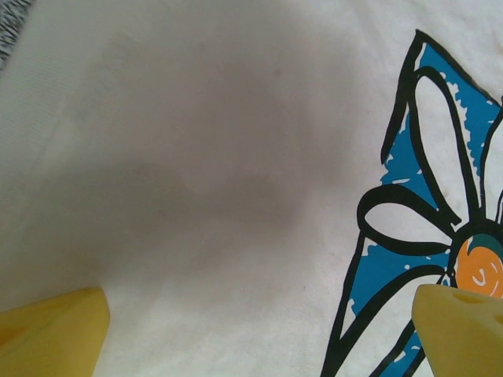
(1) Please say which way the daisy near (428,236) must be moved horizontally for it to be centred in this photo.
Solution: left
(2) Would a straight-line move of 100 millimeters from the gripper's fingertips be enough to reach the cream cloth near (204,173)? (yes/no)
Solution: Yes.
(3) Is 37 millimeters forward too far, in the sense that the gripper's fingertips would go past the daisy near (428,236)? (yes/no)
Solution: No.
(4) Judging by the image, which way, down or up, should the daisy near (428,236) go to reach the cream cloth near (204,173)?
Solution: up
